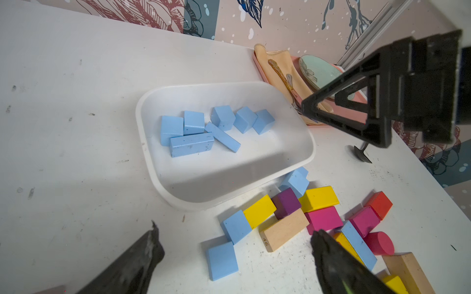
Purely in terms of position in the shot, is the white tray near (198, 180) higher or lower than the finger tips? Higher
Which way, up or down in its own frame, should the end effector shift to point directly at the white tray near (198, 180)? Down
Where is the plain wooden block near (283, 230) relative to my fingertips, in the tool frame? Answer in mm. Right 67mm; down 113mm; forward 89mm
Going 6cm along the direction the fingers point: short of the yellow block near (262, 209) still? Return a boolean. True
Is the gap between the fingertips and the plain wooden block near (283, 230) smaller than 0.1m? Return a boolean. False
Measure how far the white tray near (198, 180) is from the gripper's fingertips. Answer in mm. 151mm
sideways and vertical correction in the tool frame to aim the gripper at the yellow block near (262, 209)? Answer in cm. Right 4cm; down 10cm
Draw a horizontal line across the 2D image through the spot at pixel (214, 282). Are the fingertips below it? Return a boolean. False
